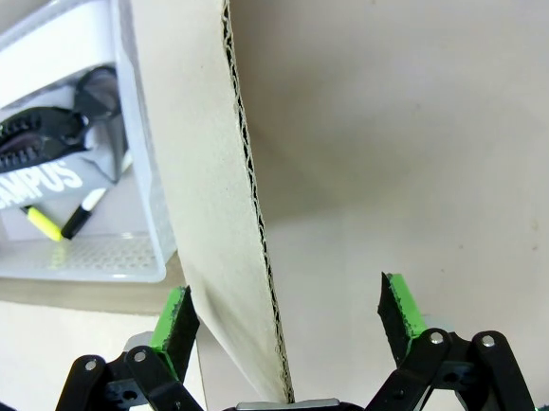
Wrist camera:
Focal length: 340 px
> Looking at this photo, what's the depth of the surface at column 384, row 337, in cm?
That's 30.2 cm.
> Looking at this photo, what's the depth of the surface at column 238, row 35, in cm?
That's 24.7 cm.
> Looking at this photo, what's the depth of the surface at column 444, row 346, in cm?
That's 9.1 cm.
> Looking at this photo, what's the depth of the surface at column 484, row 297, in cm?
That's 27.2 cm.
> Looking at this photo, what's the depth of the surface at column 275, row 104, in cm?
That's 25.9 cm.
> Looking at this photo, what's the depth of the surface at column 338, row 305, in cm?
That's 29.9 cm.
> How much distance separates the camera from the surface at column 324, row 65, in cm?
Somewhere near 24.4 cm.
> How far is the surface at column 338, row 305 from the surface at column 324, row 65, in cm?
It comes to 20.3 cm.
